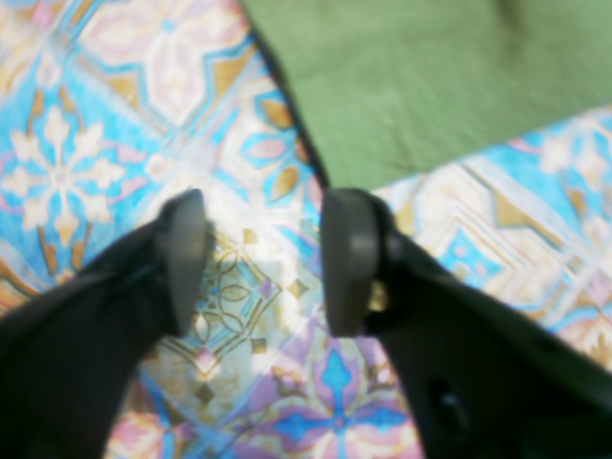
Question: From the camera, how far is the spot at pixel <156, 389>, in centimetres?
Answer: 16.0 cm from the camera.

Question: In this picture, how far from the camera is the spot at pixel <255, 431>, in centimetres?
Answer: The camera is 16.2 cm from the spot at pixel <255, 431>.

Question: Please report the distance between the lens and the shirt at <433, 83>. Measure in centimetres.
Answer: It's about 16.7 cm away.

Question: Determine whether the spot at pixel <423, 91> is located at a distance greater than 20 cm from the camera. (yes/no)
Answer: no

